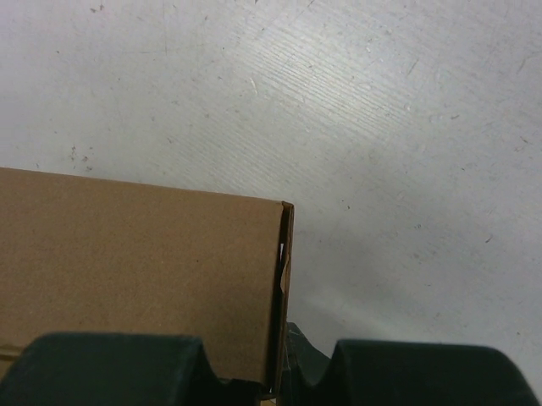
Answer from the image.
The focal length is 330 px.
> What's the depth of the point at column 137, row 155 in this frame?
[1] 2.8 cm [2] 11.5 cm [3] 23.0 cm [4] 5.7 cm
[3]
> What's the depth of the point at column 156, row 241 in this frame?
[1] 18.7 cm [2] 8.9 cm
[2]
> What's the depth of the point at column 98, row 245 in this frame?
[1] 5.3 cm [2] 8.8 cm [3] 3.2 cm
[2]
